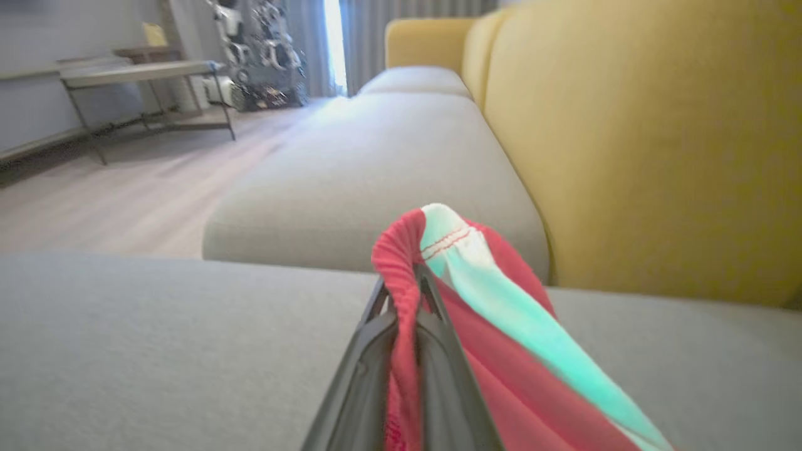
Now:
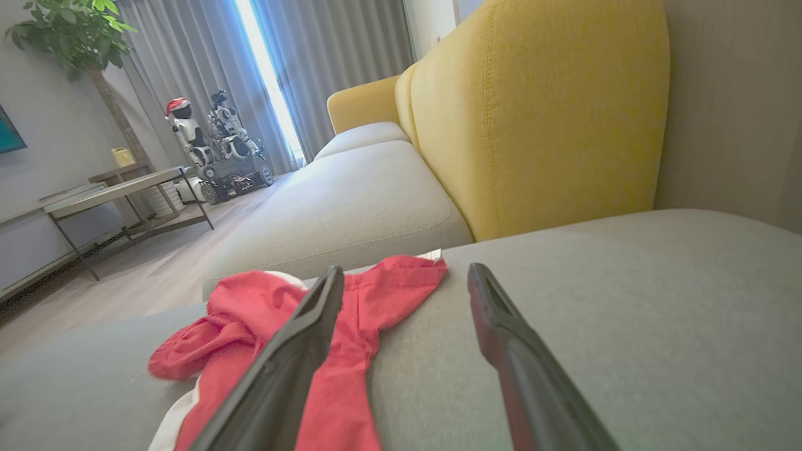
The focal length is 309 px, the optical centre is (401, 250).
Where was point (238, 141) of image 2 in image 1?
[280, 48]
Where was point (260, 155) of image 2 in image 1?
[300, 70]
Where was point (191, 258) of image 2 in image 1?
[205, 167]
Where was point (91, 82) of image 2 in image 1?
out of view
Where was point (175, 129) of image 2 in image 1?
[216, 17]
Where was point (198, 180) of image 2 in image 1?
[229, 81]
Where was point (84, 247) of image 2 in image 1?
[97, 125]
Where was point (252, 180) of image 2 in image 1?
[286, 96]
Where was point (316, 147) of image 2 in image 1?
[361, 76]
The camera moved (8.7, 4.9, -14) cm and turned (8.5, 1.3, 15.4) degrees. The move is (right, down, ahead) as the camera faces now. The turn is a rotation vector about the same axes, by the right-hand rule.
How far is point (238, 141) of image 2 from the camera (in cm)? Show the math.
Match in image 1: (280, 48)
Lens distortion: small
Without the rotation = (280, 48) rotated by (-8.5, -1.3, -15.4) degrees = (240, 142)
Disparity in x = 240 - 238 = 2 px, too small to triangulate
Depth by eye ≈ 309.4 cm
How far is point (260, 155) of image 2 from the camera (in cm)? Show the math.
Match in image 1: (300, 70)
Lens distortion: small
Without the rotation = (300, 70) rotated by (-8.5, -1.3, -15.4) degrees = (263, 156)
Disparity in x = 263 - 260 = 3 px, too small to triangulate
Depth by eye ≈ 319.4 cm
